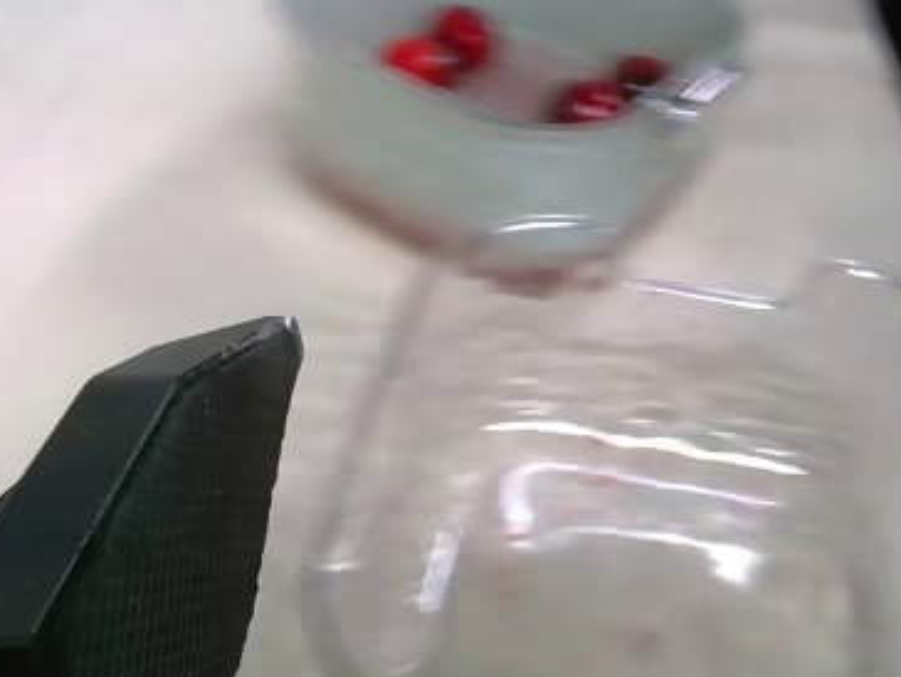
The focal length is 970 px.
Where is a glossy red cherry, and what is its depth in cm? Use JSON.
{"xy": [465, 30], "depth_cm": 41.0}
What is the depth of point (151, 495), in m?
0.066
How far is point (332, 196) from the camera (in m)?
0.377
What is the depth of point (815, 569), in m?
0.274
